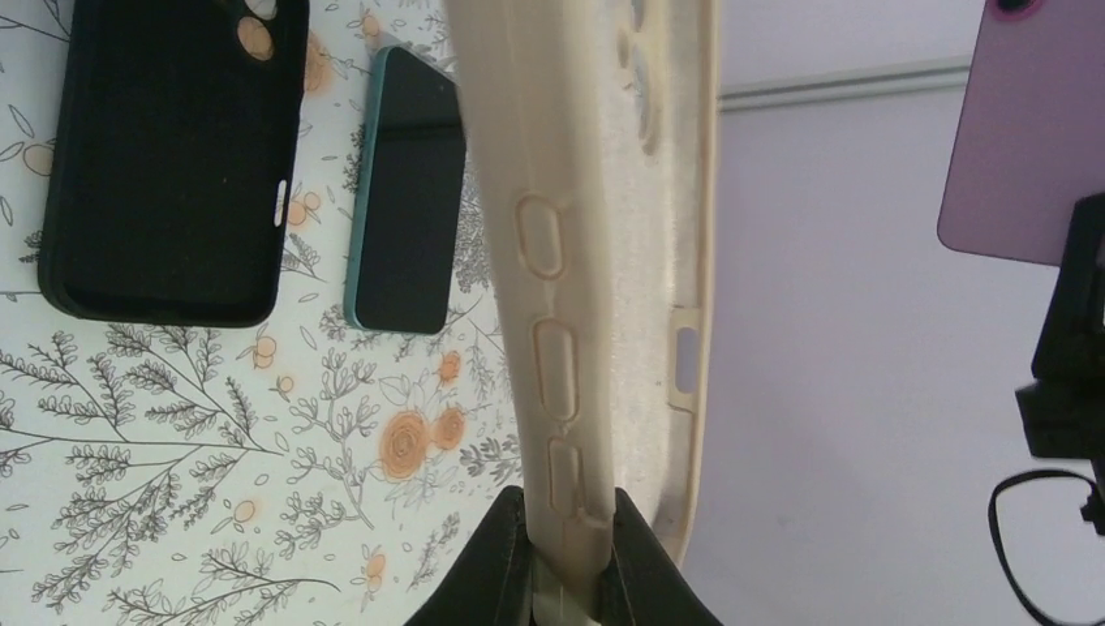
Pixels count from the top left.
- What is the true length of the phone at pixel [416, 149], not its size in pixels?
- 14.8 centimeters
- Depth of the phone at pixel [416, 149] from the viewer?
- 30.5 centimeters
